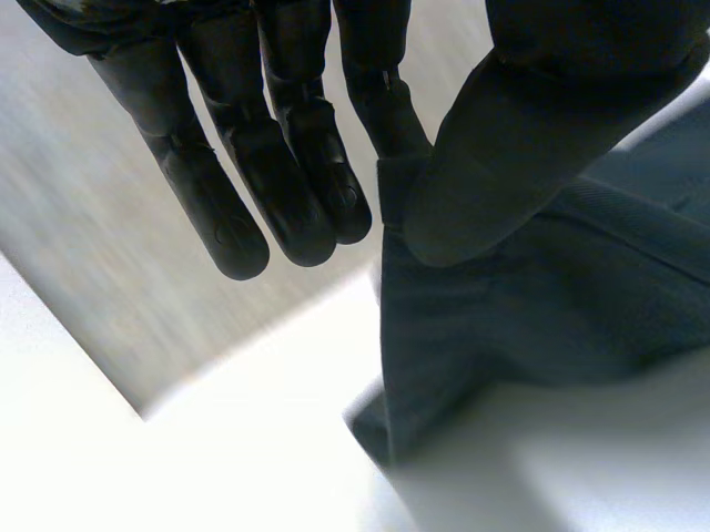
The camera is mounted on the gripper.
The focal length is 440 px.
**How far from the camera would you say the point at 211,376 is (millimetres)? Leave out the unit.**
689

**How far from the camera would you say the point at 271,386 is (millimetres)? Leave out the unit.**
702

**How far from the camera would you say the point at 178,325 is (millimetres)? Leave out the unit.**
677

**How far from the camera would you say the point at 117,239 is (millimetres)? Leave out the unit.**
656

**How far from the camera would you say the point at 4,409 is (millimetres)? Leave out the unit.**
476

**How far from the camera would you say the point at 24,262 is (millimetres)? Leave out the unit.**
641

